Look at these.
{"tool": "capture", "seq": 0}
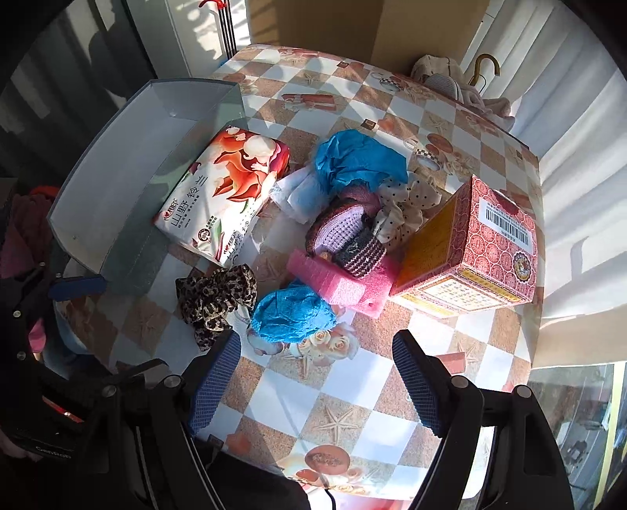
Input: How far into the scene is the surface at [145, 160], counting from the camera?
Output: 31.7 cm
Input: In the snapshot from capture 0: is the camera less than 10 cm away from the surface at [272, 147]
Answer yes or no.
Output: no
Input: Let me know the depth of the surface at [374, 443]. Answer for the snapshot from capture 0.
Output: 22.6 cm
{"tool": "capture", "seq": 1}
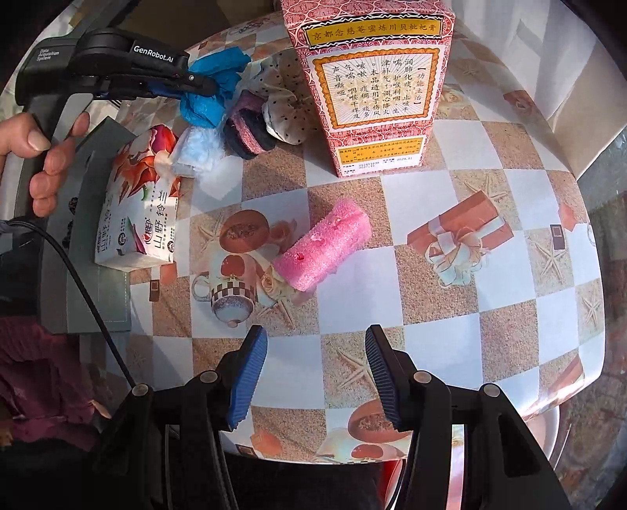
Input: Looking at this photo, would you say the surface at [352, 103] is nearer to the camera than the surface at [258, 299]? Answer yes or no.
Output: yes
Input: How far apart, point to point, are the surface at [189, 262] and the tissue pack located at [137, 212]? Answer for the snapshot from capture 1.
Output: 7.7 cm
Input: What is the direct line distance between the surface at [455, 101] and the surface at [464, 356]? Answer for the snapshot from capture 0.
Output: 53.2 cm
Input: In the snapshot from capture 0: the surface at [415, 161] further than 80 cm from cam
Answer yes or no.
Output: no
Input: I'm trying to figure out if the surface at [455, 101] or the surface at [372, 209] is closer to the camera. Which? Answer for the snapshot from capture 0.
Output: the surface at [372, 209]
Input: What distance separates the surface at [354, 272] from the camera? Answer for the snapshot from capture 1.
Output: 19.1 cm
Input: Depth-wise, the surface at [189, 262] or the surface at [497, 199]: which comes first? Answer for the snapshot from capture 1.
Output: the surface at [497, 199]
